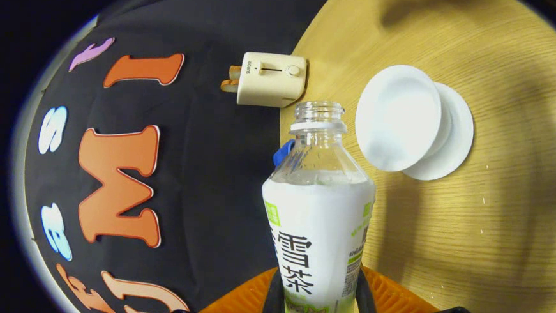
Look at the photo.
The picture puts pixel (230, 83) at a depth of 0.472 m.
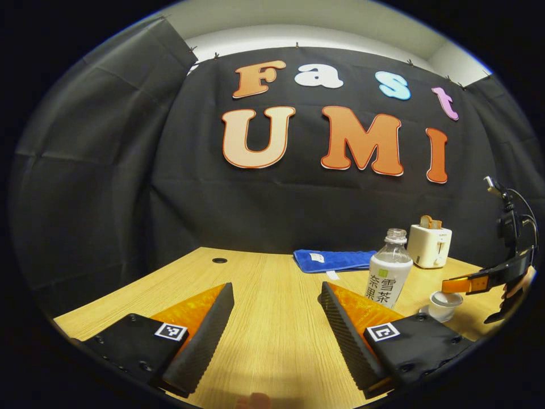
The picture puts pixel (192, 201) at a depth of 0.679 m.
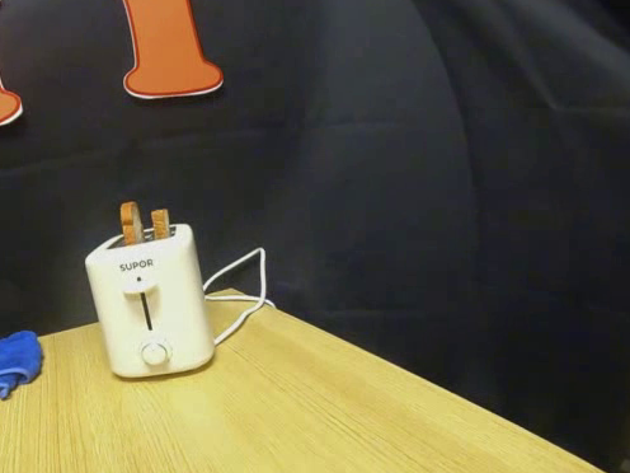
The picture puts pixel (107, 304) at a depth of 0.387 m.
